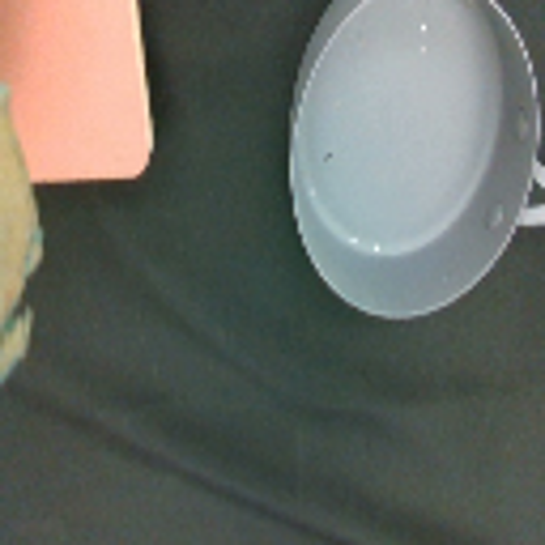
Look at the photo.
| further back: pixel (530, 521) or pixel (440, 87) | Pixel (530, 521). |
| the pale grey pan at (415, 155) camera depth | 272 mm. |
| pixel (236, 504) vs pixel (168, 168) closest | Pixel (168, 168). |
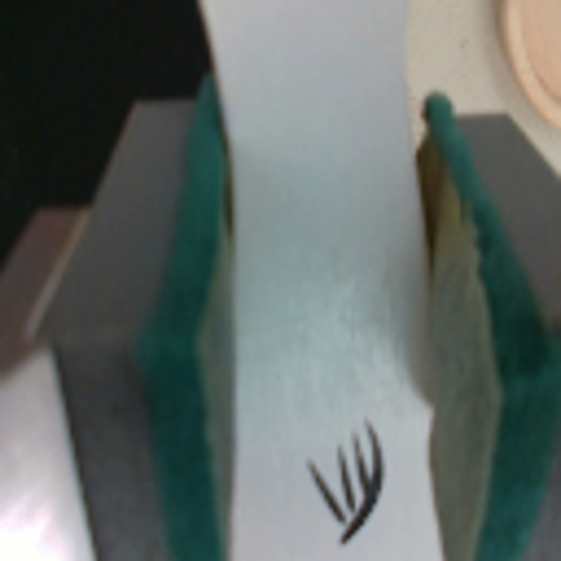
| pixel (186, 67) camera depth | 319 mm. |
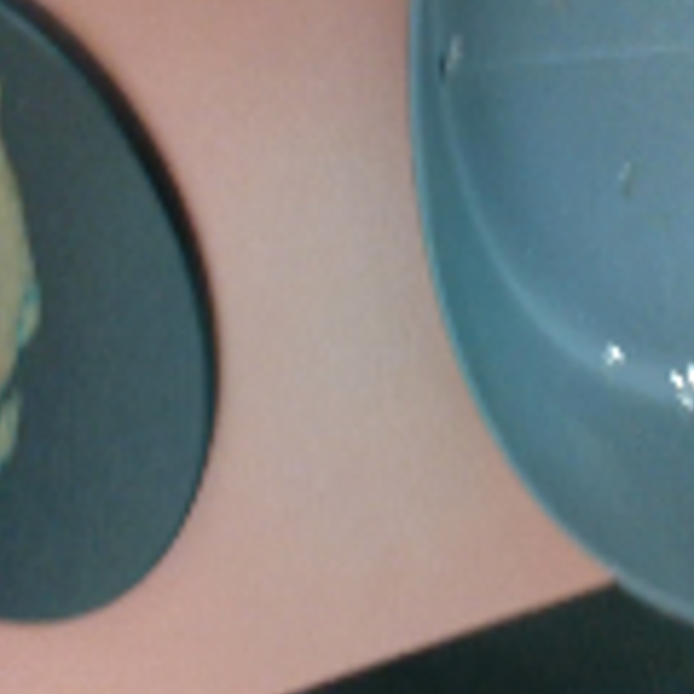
| the pink board at (315, 320) camera depth | 157 mm. |
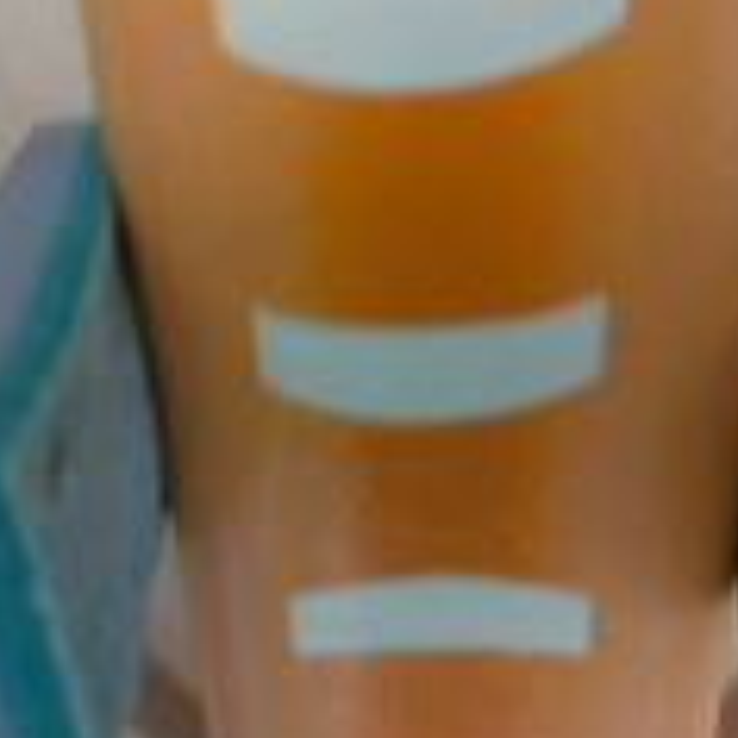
| pixel (34, 21) camera depth | 79 mm. |
